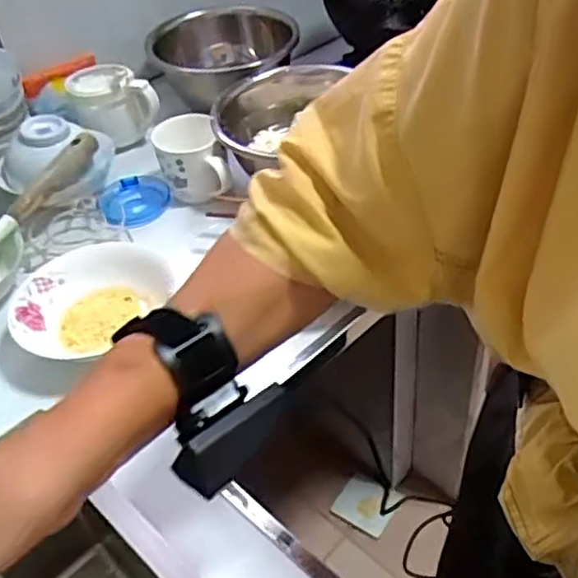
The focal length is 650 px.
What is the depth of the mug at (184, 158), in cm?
79.5
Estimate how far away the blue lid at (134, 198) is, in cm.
80.9
